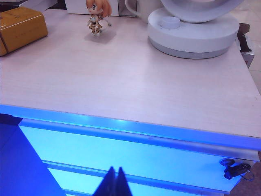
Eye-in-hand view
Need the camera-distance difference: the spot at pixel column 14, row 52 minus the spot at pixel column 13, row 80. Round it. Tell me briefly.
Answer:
8 centimeters behind.
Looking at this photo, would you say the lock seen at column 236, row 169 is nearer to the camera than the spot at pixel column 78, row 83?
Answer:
Yes.
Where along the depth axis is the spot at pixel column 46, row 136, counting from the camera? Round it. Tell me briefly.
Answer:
I'd estimate 37 centimeters.
